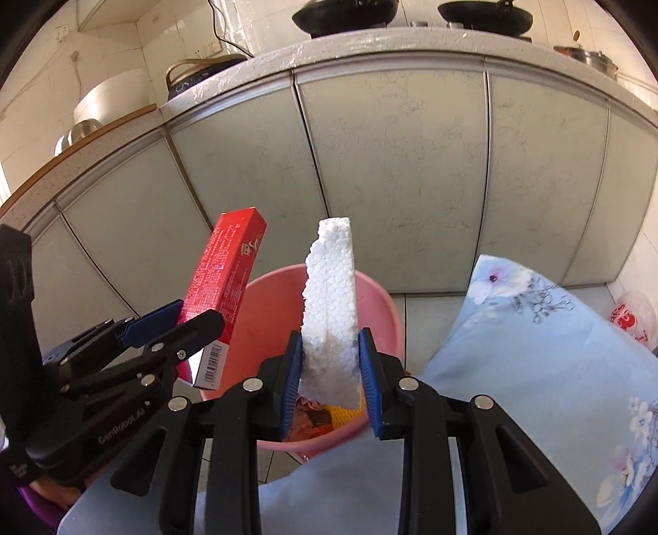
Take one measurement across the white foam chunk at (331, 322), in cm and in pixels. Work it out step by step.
Real span ≈ 2.8 cm
Endpoints: (302, 325), (357, 321)
Span in the image = √((357 − 302)² + (325 − 321)²) = 55 px
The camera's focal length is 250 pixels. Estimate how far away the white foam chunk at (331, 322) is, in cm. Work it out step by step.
Depth = focal length × real span ÷ span in the image = 250 × 2.8 ÷ 55 = 12.7 cm
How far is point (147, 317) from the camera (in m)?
0.139
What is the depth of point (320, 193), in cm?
59.7
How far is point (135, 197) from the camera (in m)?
0.453
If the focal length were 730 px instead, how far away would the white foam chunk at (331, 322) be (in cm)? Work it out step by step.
Depth = focal length × real span ÷ span in the image = 730 × 2.8 ÷ 55 = 37.2 cm
